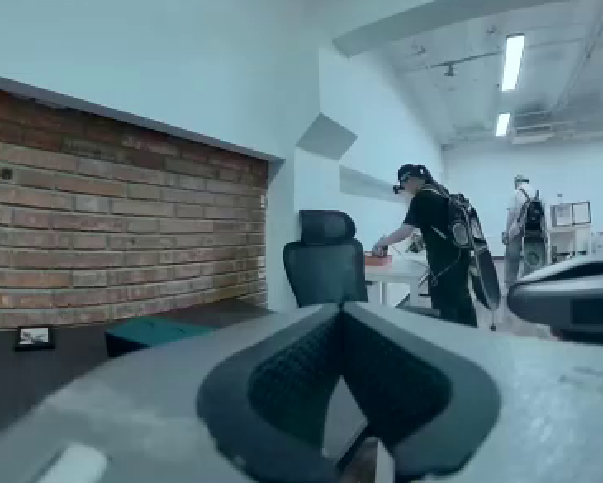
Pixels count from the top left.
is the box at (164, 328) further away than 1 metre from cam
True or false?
False
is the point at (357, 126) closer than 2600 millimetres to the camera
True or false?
True
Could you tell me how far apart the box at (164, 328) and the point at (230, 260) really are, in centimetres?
51.6 centimetres
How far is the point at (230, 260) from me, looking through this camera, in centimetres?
111.9 centimetres
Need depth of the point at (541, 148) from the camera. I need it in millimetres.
3117 millimetres
